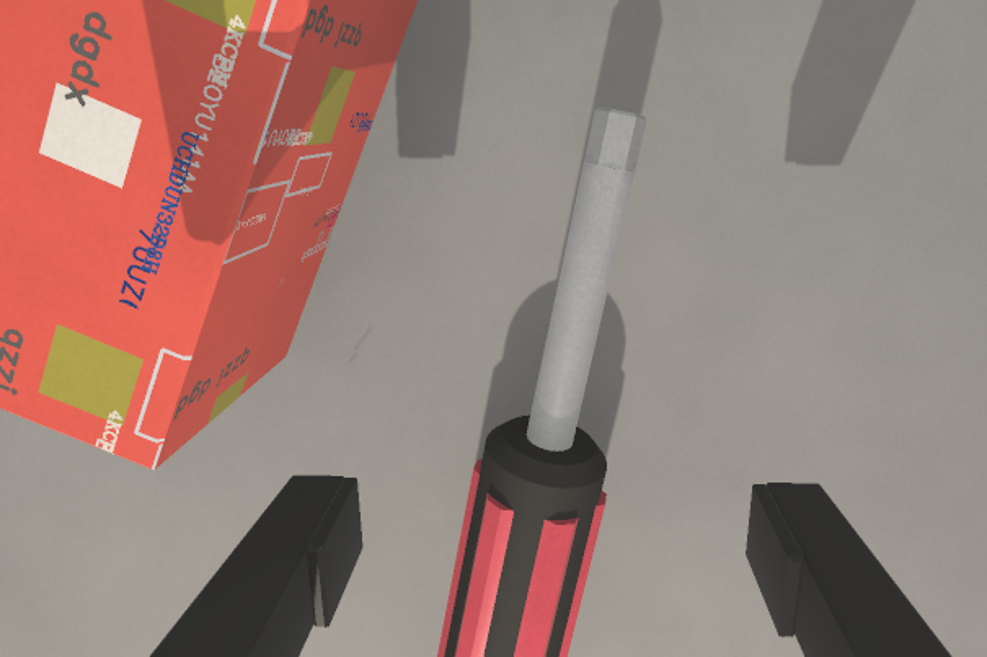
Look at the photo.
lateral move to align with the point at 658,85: 2 centimetres right
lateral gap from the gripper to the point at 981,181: 9 centimetres right
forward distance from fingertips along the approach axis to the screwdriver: 2 centimetres
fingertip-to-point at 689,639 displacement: 3 centimetres right, 7 centimetres down and 4 centimetres forward
